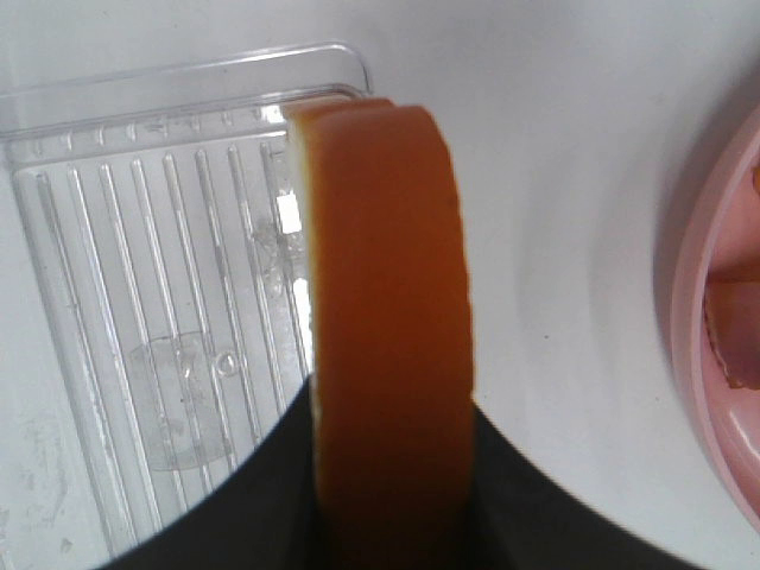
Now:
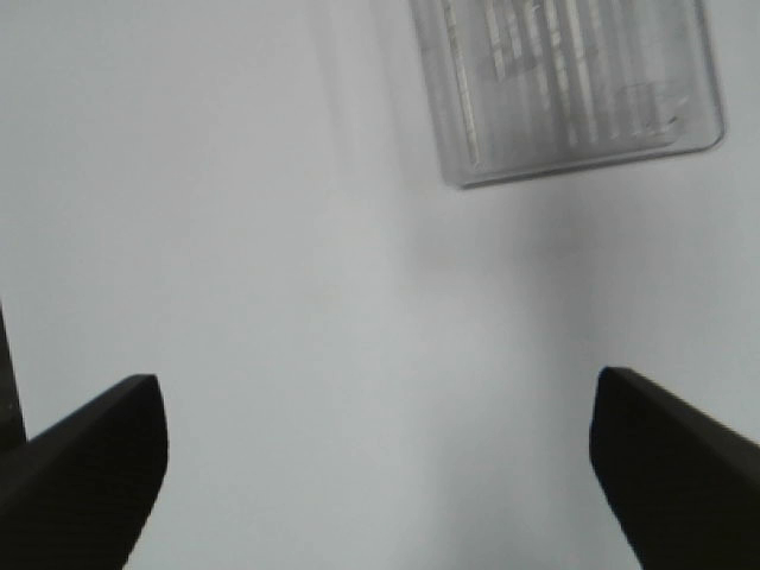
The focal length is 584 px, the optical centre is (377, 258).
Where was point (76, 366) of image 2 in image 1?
out of view
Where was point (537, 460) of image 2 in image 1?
out of view
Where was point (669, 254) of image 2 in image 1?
out of view
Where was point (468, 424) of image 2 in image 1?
out of view
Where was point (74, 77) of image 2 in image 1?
out of view
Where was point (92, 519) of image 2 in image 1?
on the gripper
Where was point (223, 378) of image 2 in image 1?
out of view
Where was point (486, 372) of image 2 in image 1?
out of view
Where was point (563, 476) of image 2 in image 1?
out of view
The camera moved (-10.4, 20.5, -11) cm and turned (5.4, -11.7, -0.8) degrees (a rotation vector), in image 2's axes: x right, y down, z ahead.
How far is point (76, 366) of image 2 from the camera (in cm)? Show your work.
Match in image 1: out of view, so can't triangulate
Depth: about 40.5 cm
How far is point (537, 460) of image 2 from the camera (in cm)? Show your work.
Match in image 1: out of view, so can't triangulate
Depth: about 34.8 cm
